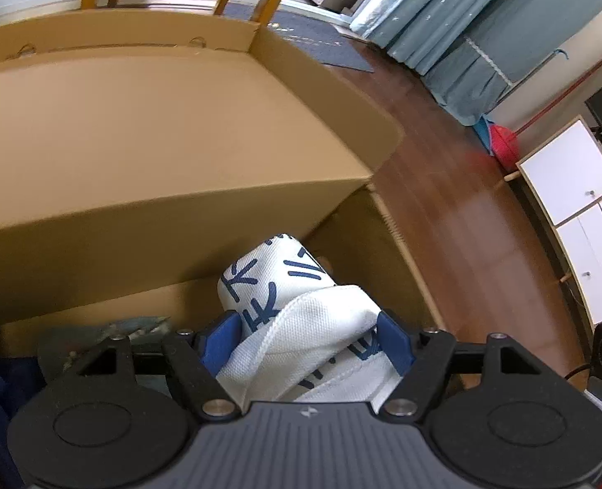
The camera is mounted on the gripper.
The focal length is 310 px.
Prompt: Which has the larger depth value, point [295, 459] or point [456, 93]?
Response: Point [456, 93].

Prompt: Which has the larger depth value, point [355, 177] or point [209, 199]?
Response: Point [355, 177].

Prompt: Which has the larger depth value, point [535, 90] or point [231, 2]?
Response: Point [535, 90].

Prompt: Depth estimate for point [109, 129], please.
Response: Approximately 112 millimeters.

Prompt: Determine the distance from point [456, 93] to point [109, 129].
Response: Approximately 1575 millimeters.

